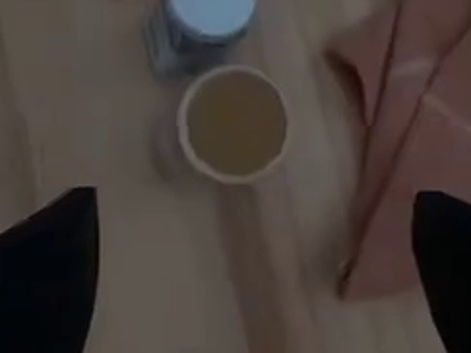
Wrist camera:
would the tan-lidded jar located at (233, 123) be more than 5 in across no
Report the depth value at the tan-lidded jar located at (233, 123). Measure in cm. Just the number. 30.7
